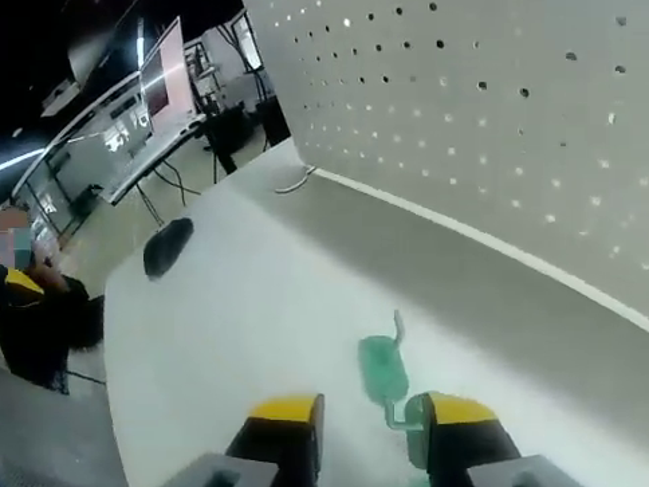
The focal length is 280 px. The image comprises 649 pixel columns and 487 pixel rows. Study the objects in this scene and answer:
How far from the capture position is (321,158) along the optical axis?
0.34m

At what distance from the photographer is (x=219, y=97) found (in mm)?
3879

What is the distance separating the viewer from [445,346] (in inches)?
6.10

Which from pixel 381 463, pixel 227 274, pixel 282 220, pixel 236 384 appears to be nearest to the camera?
pixel 381 463

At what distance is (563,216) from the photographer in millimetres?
126

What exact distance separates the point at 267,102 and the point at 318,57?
8.192 ft

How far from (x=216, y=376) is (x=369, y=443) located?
0.420 ft

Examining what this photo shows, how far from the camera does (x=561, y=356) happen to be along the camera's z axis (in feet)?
0.38

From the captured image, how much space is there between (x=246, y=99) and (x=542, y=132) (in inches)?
193.35

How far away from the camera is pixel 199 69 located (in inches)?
114.87

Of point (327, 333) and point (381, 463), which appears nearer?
point (381, 463)

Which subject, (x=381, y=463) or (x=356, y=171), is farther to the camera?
(x=356, y=171)

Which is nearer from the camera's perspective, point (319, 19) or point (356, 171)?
point (319, 19)

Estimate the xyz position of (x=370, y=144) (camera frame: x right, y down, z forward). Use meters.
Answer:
(0.040, -0.090, 0.244)

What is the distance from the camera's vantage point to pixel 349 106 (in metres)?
0.23

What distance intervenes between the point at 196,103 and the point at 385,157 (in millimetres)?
466

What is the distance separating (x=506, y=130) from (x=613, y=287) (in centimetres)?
12.8

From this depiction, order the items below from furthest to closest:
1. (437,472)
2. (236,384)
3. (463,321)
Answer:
1. (236,384)
2. (463,321)
3. (437,472)

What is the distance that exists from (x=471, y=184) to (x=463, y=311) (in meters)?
0.09

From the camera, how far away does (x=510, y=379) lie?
0.406ft

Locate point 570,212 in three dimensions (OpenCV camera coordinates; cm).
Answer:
(14.3, -2.1, 12.0)

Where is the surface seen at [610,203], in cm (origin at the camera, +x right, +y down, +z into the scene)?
(15.0, -2.6, 9.2)

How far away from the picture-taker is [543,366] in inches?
4.66
